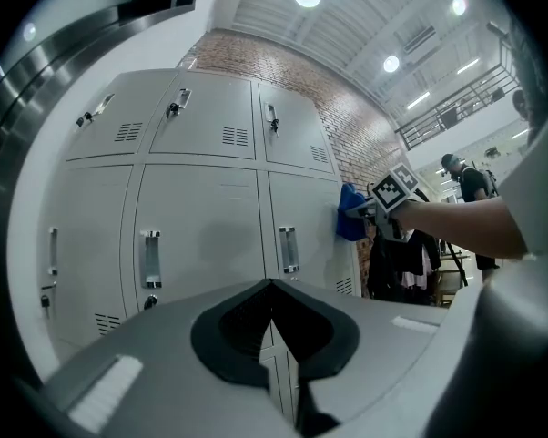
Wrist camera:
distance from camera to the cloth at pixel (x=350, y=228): 14.1in.
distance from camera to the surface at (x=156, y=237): 8.5in.
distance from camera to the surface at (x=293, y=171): 14.9in.
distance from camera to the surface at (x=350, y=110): 73.1in.
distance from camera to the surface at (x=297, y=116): 18.1in.
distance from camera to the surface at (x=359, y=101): 90.3in.
